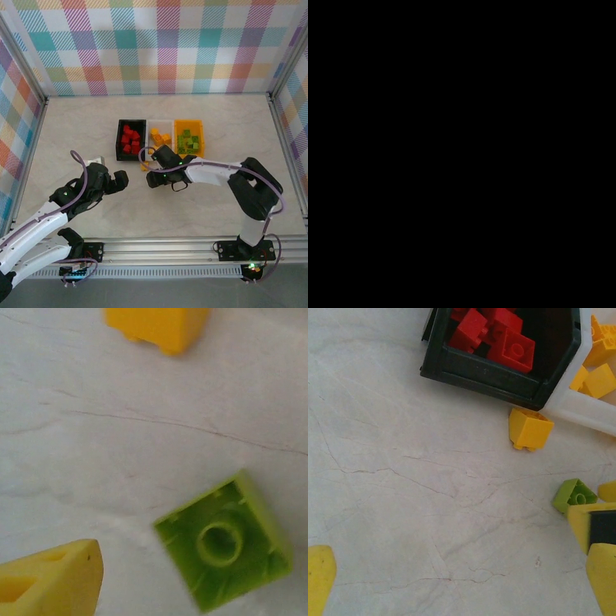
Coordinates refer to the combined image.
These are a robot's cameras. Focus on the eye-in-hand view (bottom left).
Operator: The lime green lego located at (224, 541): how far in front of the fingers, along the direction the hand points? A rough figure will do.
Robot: Close to 0.01m.
